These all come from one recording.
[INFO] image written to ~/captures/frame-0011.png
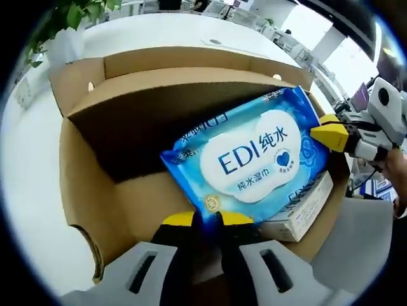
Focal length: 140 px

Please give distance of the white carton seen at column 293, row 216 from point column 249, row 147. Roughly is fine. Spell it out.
seventy-seven millimetres
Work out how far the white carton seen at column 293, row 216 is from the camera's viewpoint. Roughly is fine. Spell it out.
ninety-two millimetres
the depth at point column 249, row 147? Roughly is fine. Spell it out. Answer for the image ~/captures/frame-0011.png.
one hundred fifteen millimetres
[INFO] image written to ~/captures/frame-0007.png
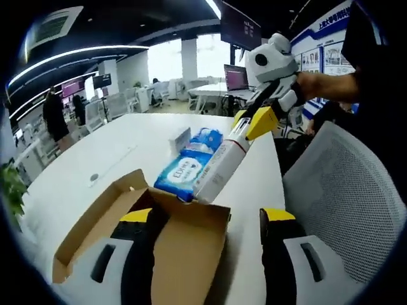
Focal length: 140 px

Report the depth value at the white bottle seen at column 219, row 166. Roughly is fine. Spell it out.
one hundred fifty-one millimetres
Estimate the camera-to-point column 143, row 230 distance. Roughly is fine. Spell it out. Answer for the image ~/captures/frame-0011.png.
one hundred six millimetres
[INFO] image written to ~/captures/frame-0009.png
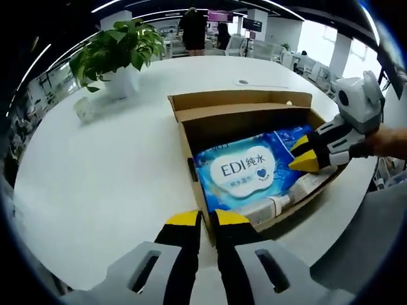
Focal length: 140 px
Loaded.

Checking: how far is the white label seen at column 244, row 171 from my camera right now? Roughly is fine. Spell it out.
one hundred ninety-eight millimetres
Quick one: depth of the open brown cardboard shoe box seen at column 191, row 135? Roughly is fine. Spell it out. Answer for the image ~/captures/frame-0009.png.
one hundred ninety-seven millimetres
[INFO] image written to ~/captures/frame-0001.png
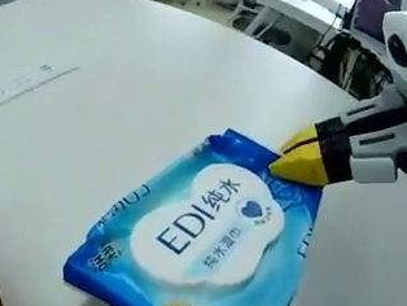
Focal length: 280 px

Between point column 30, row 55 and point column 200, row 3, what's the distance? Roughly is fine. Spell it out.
four thousand three hundred twenty-four millimetres
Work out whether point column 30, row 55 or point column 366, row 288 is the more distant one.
point column 30, row 55
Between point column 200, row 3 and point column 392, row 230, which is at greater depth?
point column 200, row 3
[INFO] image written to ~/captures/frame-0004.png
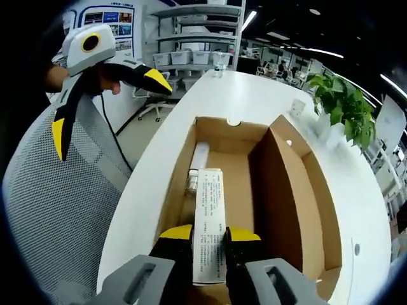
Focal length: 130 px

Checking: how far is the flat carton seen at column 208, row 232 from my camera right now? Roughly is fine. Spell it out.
one hundred three millimetres
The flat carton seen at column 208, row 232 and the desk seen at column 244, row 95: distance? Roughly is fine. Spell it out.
six hundred eighty-four millimetres
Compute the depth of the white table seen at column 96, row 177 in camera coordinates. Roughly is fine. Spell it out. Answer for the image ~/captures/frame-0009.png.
two hundred ten millimetres
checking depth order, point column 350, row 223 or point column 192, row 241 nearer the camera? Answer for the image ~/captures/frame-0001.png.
point column 192, row 241
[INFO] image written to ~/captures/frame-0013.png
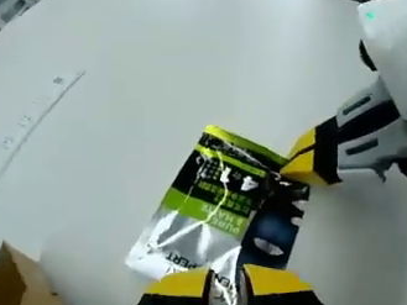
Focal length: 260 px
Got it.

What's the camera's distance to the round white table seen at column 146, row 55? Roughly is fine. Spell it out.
three hundred sixty-four millimetres
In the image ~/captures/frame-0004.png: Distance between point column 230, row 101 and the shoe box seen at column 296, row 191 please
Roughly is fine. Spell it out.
four hundred ninety-one millimetres
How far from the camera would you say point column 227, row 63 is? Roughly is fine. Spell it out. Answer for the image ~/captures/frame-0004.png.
one thousand six hundred fifty millimetres
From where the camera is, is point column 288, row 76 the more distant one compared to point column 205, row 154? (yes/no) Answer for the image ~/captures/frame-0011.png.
yes
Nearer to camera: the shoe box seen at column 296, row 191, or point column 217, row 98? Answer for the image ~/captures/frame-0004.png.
the shoe box seen at column 296, row 191
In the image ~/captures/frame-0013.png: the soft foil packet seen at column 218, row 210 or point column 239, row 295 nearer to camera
point column 239, row 295
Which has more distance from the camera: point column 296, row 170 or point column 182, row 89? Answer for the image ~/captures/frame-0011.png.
point column 296, row 170
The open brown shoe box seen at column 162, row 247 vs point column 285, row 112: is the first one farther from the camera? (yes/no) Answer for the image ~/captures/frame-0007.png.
yes
